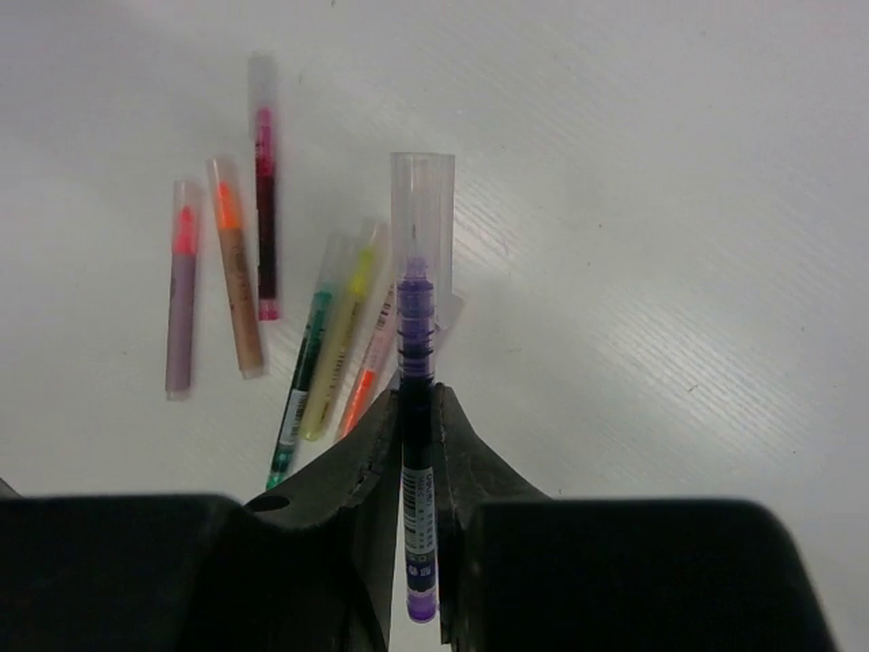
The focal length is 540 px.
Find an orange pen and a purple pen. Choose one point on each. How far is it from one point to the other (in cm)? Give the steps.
Orange pen: pixel (222, 169), depth ≈ 28.6 cm
Purple pen: pixel (188, 193), depth ≈ 28.9 cm
Difference in the image plane ≈ 2.3 cm
Depth difference = 28.9 - 28.6 = 0.3 cm
Distance = √(difference in the image plane² + depth difference²) = √(2.3² + 0.3²) = 2.3 cm
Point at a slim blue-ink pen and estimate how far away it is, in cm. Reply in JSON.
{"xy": [417, 173], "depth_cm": 26.8}
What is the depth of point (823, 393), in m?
0.24
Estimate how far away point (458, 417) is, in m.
0.12
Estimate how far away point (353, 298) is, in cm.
27.4
